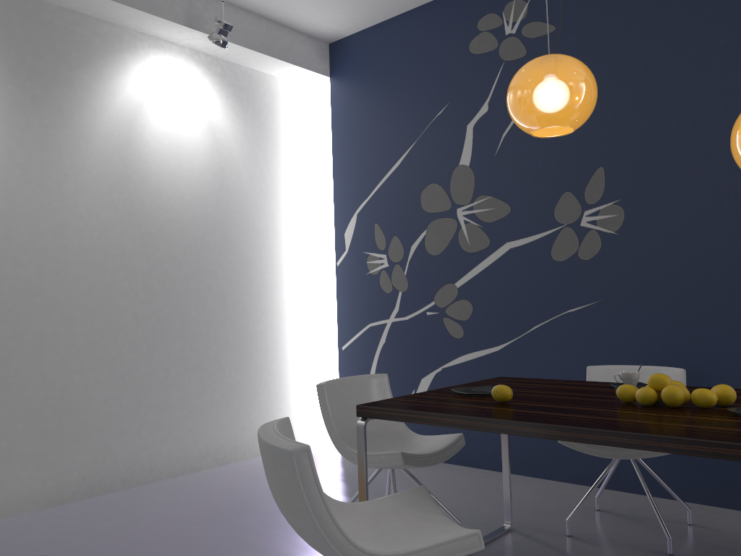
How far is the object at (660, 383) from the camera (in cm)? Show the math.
Edge pixels: (647, 382), (671, 382)
Physical span ≈ 8.7 cm
Span in the image = 671 - 647 = 24 px
Focal length ≈ 640 px
Distance = focal length * physical span / span in the image = 640 * 8.7 / 24 = 232.0 cm
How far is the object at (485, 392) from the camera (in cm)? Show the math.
Edge pixels: (452, 388), (512, 391)
Physical span ≈ 25.6 cm
Span in the image = sqrt((512 - 452)^2 + (391 - 388)^2) = 60 px
Distance = focal length * physical span / span in the image = 640 * 25.6 / 60 = 273.1 cm
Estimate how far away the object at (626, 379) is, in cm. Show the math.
Edge pixels: (613, 377), (639, 377)
Physical span ≈ 11.0 cm
Span in the image = 639 - 613 = 26 px
Distance = focal length * physical span / span in the image = 640 * 11.0 / 26 = 270.8 cm
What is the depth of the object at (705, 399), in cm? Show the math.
Edge pixels: (690, 398), (717, 398)
Physical span ≈ 9.4 cm
Span in the image = 717 - 690 = 27 px
Distance = focal length * physical span / span in the image = 640 * 9.4 / 27 = 222.8 cm
